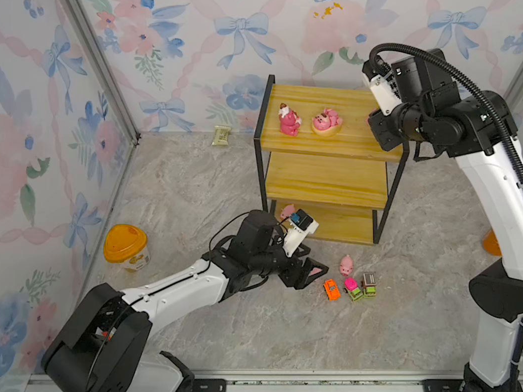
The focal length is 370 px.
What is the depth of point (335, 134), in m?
0.748
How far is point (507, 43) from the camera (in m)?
1.007
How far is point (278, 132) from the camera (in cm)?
75.0
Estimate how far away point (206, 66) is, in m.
1.061
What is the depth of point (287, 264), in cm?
74.8
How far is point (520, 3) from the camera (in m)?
0.920
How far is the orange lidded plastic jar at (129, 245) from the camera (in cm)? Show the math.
Edges: (120, 263), (138, 227)
True size: about 8.9 cm
Size in the image = sqrt((138 - 120)^2 + (263 - 227)^2) = 40 px
Depth = focal length * true size / size in the image = 370 * 8.9 / 40 = 82.3 cm
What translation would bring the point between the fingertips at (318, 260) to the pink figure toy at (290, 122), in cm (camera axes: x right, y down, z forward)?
-6.1, -29.1, -11.2
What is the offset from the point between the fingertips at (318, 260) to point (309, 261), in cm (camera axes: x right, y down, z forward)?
-2.3, -1.8, -8.9
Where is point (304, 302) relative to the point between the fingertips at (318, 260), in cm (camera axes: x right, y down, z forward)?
-2.9, 11.4, 5.6
